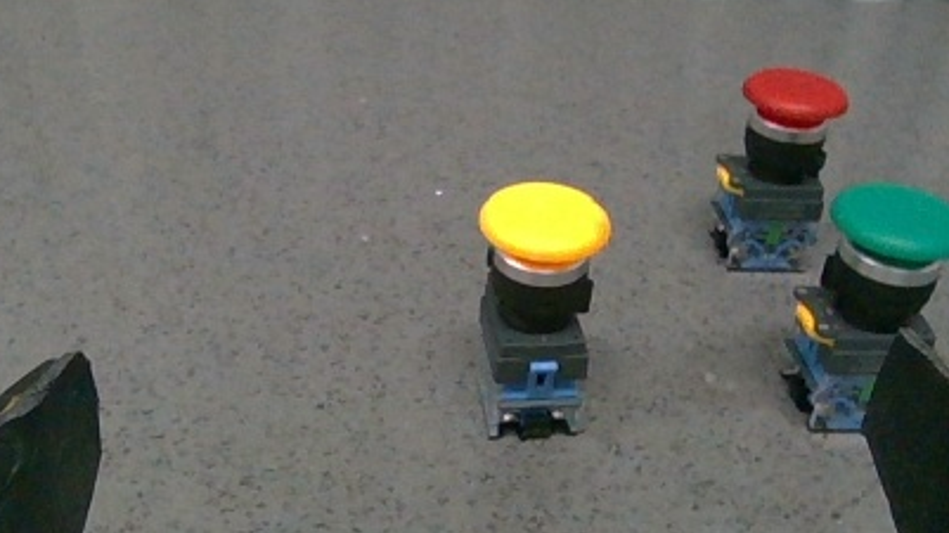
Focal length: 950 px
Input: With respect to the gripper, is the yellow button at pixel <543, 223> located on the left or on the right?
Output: right
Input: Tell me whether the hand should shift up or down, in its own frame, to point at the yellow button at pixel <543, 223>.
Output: down
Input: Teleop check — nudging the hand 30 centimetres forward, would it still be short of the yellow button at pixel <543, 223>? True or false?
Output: false
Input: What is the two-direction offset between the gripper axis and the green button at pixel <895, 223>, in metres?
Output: right: 0.144, down: 0.082
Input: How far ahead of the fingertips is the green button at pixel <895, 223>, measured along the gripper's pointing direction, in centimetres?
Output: 15.7
